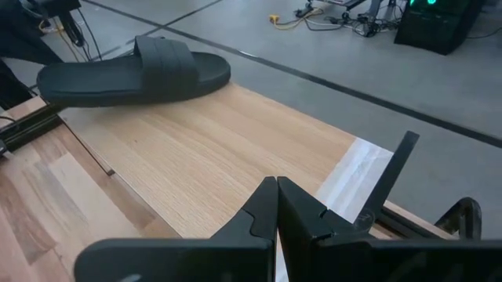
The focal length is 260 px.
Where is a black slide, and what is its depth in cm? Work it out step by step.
Position in the image: (166, 74)
Edge pixels: (38, 76), (228, 64)
Size in pixels = √((228 - 38)² + (76 - 64)²) = 190 px
True size ≈ 23.7 cm
Distance = focal length · true size / size in pixels = 260 · 23.7 / 190 = 32.4 cm
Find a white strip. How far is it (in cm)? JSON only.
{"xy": [346, 189], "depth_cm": 23.6}
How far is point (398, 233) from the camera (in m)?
0.351
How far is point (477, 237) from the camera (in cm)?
30.0
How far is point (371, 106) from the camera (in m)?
1.818
